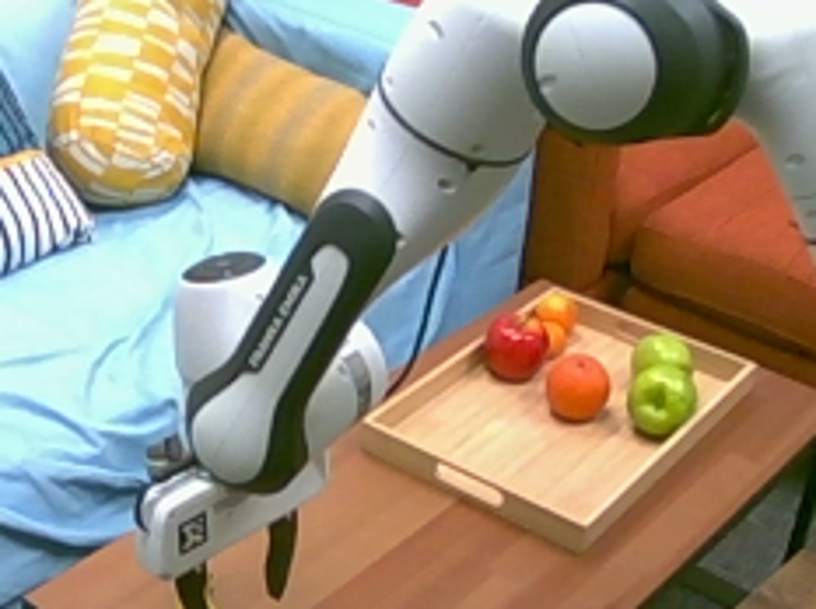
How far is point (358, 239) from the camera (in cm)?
89.9
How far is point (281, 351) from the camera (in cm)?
95.2
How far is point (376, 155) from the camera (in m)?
0.900
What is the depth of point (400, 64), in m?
0.889
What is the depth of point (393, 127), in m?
0.891
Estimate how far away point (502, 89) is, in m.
0.849
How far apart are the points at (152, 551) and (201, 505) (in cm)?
5.5
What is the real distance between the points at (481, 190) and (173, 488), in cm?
37.8
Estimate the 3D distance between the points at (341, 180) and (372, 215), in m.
0.039
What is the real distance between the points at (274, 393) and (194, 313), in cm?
14.1
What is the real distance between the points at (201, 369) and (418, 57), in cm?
32.6
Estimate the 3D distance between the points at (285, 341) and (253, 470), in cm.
10.3
